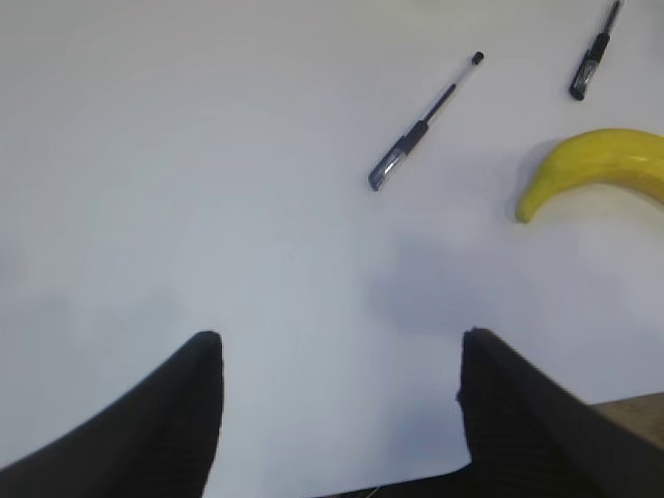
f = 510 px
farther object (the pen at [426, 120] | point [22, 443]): pen at [426, 120]
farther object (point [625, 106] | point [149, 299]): point [625, 106]
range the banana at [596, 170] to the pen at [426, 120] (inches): 5
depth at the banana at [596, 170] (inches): 14
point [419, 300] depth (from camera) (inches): 14
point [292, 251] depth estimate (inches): 14
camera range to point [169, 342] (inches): 14
